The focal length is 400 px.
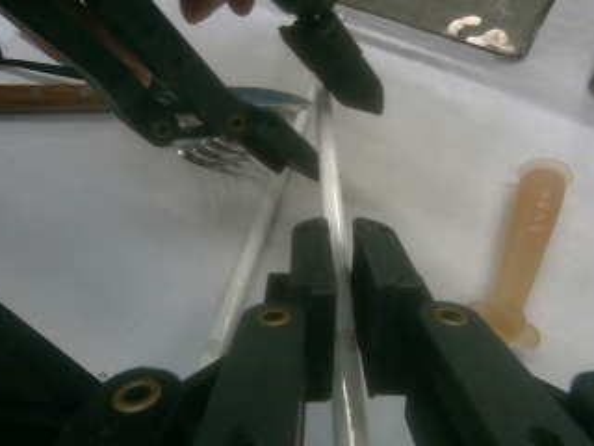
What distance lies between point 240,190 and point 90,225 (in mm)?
69

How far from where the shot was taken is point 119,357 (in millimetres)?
152

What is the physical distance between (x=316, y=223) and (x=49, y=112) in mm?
188

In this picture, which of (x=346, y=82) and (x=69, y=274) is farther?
(x=69, y=274)

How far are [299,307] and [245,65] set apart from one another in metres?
0.19

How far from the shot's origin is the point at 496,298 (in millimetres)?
150

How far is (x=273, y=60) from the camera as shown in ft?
0.77

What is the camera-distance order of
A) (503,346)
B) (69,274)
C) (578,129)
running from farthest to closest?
1. (578,129)
2. (69,274)
3. (503,346)

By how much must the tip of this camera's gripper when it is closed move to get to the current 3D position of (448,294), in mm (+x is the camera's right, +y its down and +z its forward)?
(49, 22, 47)

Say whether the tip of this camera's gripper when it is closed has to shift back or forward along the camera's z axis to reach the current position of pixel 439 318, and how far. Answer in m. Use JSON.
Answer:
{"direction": "back", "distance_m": 0.045}

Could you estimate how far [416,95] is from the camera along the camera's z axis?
0.708 feet

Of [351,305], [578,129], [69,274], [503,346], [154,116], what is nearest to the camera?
[503,346]

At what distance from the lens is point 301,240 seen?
0.09 meters

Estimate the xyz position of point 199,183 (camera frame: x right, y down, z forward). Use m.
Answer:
(-0.046, -0.019, 0.192)

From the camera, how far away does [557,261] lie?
0.16 metres

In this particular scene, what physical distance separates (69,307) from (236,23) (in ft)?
0.63

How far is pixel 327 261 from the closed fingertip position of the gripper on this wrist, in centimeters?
2.9

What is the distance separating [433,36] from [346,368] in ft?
0.73

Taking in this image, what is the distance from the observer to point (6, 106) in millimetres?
213

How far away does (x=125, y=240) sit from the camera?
17.7 cm

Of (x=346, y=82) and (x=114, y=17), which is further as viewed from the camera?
(x=346, y=82)

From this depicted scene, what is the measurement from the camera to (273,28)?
0.25 metres

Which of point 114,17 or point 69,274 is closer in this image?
point 114,17

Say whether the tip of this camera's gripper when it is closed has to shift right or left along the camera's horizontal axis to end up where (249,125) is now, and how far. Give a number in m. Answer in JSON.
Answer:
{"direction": "left", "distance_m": 0.028}

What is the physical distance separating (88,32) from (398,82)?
0.545 feet

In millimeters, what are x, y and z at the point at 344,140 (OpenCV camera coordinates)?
(24, -41, 201)

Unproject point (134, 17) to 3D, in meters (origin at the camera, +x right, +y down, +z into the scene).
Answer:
(-0.040, -0.050, 0.099)
